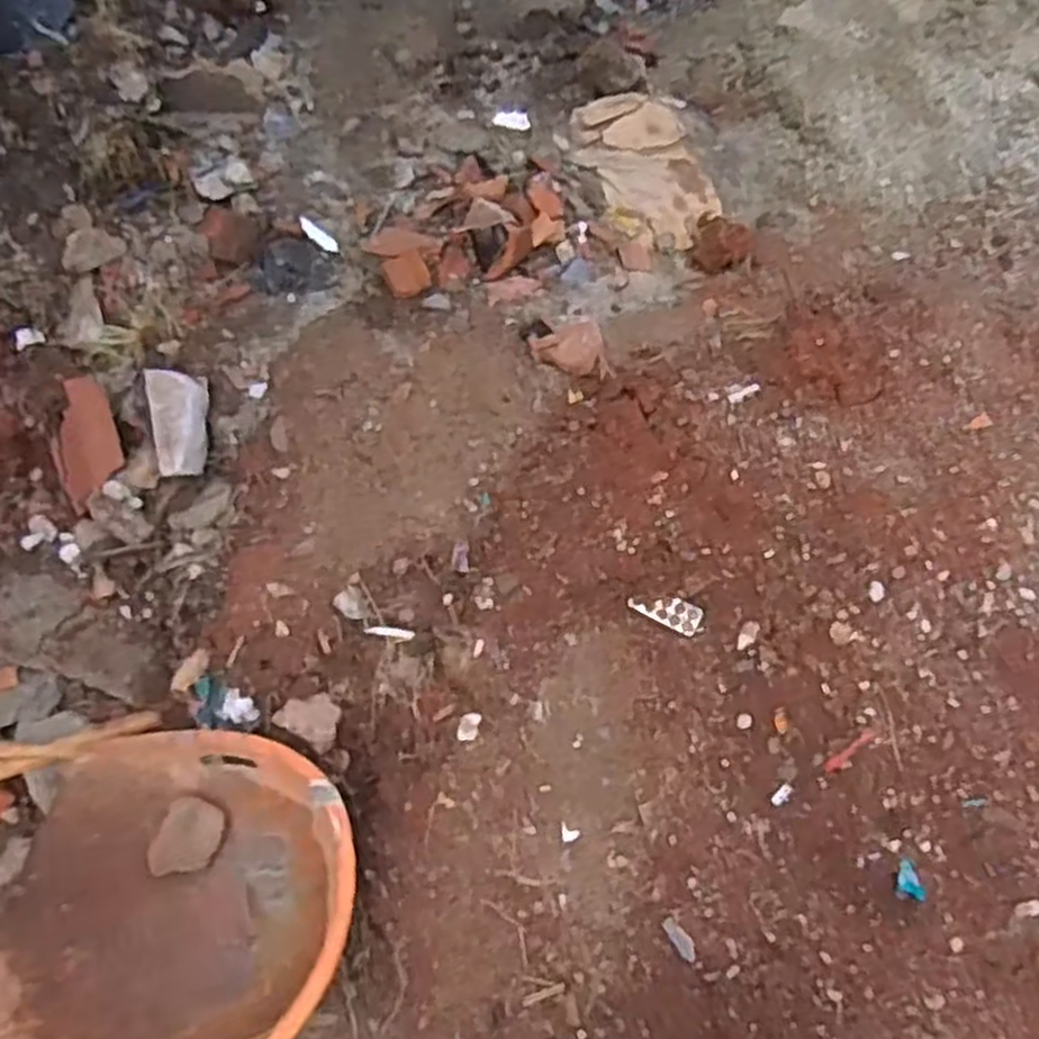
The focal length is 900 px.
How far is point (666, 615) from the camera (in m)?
1.207
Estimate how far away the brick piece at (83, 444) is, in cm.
133.7
